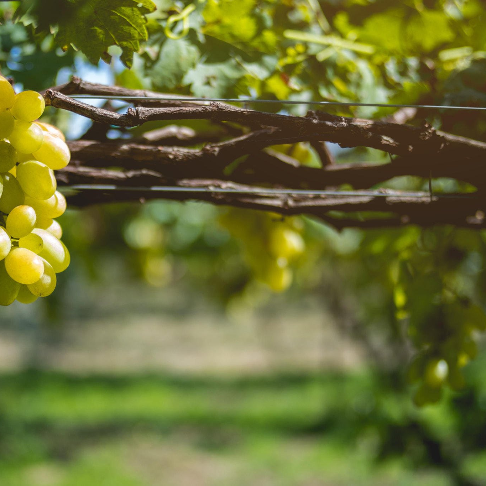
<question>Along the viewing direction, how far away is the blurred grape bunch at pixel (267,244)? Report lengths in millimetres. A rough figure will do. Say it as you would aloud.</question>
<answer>One thousand one hundred sixty-six millimetres.</answer>
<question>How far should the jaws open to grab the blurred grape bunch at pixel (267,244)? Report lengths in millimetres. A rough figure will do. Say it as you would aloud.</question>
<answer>One hundred sixteen millimetres.</answer>
